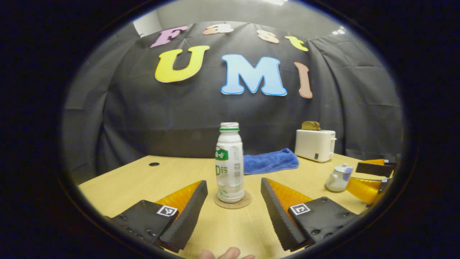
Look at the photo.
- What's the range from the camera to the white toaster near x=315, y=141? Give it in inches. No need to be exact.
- Roughly 18 inches.
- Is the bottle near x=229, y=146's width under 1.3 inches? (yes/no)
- No
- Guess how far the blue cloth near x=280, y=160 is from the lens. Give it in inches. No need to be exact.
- 18 inches, roughly.
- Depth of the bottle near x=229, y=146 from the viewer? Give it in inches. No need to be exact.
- Close to 9 inches.
